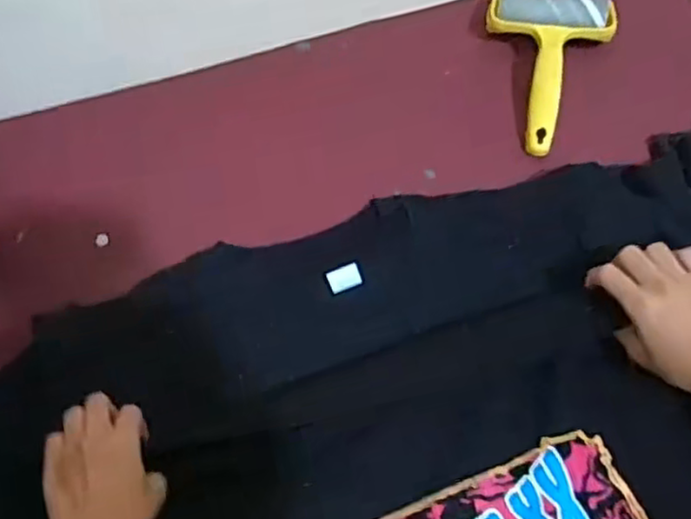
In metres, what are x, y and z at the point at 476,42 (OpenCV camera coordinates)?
(0.135, -0.226, 0.721)

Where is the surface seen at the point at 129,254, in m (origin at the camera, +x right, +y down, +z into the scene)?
(-0.197, -0.005, 0.612)

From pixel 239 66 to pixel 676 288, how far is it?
504 mm

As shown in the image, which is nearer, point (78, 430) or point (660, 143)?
point (78, 430)

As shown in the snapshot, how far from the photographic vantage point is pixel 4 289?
1.893 feet

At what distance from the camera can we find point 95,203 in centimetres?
64.1

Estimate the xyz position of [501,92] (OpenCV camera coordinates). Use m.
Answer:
(0.162, -0.174, 0.723)

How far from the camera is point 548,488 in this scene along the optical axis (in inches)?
18.91

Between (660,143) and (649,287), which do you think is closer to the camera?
(649,287)

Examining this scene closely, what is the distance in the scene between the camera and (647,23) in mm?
778

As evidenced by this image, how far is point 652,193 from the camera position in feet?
1.979

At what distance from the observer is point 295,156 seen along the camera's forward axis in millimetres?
795

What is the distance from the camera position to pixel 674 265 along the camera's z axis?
0.485 m

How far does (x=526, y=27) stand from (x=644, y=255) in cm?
28.0

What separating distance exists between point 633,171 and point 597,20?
0.538 ft

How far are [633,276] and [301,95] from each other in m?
0.430

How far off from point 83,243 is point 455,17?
0.440 meters

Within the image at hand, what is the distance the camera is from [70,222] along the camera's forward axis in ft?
2.027

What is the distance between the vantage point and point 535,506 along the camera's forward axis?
0.475 metres

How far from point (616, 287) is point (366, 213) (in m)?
0.231

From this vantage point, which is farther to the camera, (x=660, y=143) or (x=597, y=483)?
(x=660, y=143)
